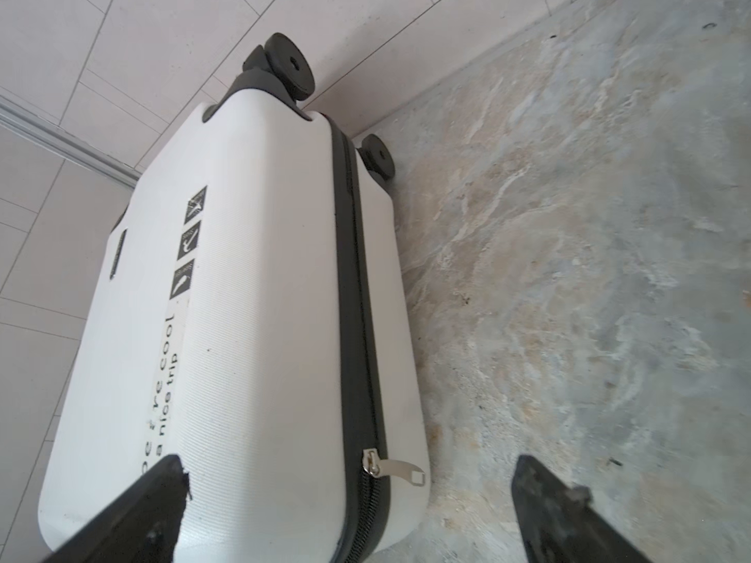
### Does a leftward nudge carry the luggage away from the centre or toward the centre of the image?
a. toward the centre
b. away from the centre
b

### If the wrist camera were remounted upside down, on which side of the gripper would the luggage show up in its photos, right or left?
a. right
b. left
a

